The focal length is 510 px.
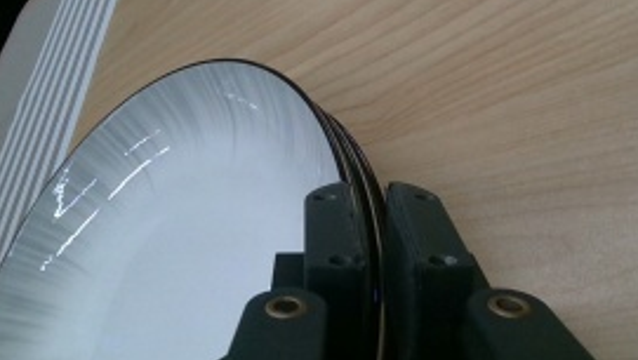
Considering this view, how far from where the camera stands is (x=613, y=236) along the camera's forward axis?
118 millimetres

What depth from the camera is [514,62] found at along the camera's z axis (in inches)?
6.17

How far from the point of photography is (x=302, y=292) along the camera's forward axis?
0.235 feet

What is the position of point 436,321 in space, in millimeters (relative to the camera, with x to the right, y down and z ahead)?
(17, 21, 74)

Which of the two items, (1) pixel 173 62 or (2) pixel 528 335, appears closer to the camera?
(2) pixel 528 335

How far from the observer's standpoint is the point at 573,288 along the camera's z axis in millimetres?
119

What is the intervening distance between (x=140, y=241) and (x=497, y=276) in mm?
140

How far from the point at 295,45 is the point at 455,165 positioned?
0.113 metres

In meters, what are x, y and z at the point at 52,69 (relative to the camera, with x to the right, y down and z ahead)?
(-0.248, -0.103, 0.483)

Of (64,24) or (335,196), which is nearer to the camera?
(335,196)

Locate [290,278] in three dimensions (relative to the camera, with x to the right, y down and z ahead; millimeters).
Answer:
(-4, 16, 81)

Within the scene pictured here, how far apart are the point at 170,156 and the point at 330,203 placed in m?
0.122

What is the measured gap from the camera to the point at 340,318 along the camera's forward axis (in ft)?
0.244

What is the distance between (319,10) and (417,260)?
0.186 meters

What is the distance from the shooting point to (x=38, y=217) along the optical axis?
0.209 m

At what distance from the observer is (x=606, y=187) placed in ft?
0.407

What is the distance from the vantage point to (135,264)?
20.5 cm

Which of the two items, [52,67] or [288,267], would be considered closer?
[288,267]

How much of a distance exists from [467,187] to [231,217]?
0.079 metres

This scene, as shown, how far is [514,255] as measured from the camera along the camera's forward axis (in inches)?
5.17

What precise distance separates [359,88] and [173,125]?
0.071 meters

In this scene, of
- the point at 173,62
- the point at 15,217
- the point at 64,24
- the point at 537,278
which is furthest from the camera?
the point at 64,24

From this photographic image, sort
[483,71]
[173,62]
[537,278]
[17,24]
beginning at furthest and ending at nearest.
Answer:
[17,24], [173,62], [483,71], [537,278]
